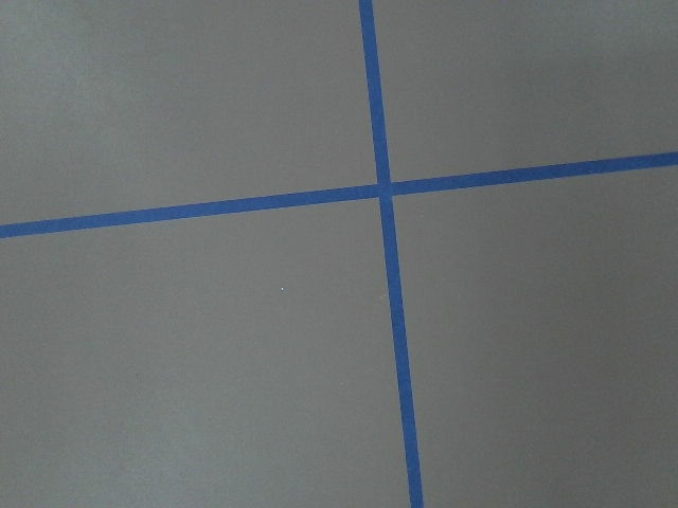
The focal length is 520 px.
Q1. how far apart point (442, 380) and point (652, 483)
(in mm)
A1. ~174 mm

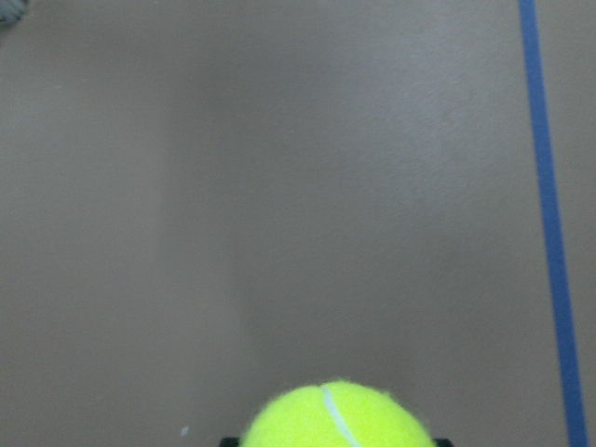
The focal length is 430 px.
Q2. how far apart point (101, 325) and point (514, 153)
(in mm)
A2. ~278 mm

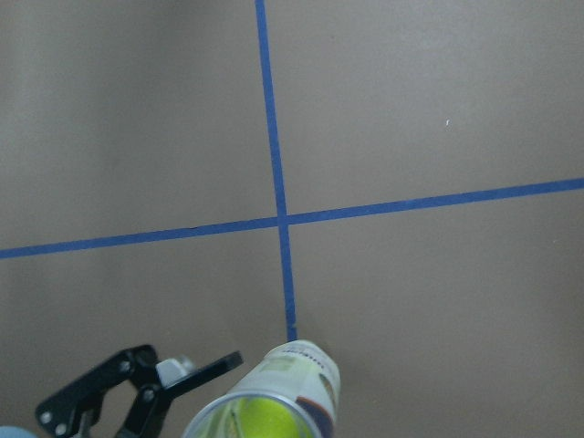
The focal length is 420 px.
Q3. how far apart point (449, 300) and point (391, 17)
(in mm)
A3. ~287 mm

